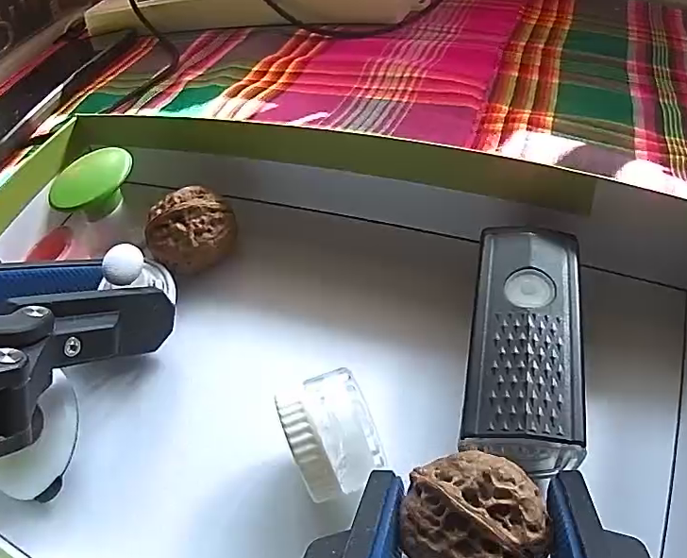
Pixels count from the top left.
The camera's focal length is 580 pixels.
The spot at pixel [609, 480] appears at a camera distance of 12.1 cm.
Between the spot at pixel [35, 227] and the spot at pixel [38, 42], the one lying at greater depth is the spot at pixel [38, 42].
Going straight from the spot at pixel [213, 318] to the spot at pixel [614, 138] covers 17.4 cm.
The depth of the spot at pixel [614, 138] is 22.1 cm.
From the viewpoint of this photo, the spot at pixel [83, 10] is 50.8 cm away.
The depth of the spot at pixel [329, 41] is 31.8 cm.
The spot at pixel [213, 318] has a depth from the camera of 17.7 cm.
